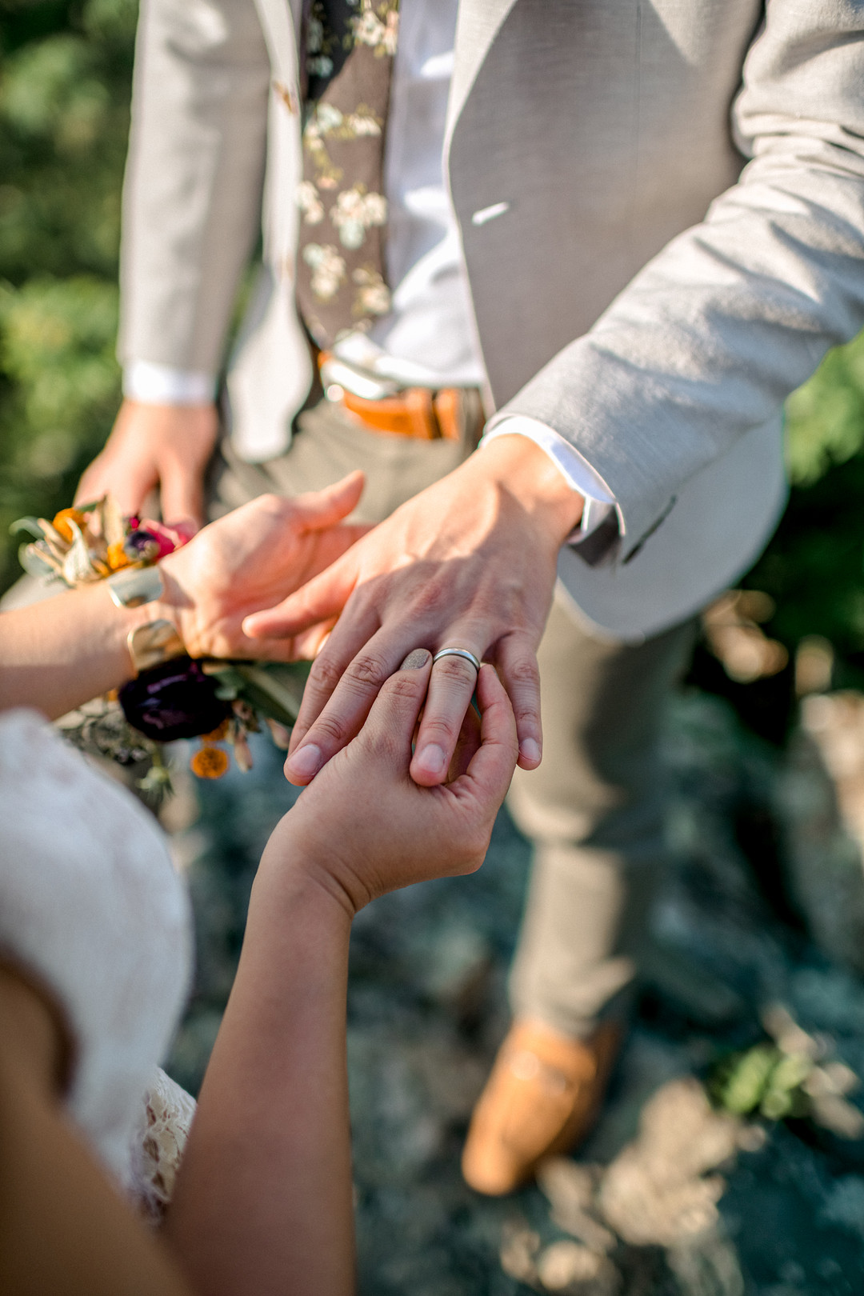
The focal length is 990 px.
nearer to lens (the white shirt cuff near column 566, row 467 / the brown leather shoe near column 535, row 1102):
white shirt cuff
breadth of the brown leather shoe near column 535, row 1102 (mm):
109
